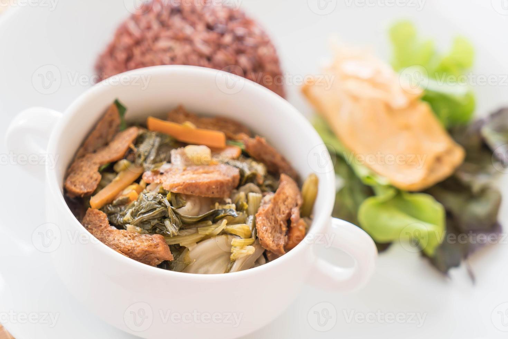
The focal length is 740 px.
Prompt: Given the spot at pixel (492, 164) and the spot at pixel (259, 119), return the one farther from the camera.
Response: spot at pixel (492, 164)

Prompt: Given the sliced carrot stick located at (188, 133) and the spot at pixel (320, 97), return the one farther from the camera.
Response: spot at pixel (320, 97)

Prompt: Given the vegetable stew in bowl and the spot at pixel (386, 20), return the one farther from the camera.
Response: spot at pixel (386, 20)

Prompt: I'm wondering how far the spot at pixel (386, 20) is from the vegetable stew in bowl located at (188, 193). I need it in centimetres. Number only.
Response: 18.6

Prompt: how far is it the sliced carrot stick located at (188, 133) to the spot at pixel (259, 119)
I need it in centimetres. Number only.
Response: 3.0

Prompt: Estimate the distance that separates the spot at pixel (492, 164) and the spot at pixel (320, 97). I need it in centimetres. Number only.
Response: 9.4

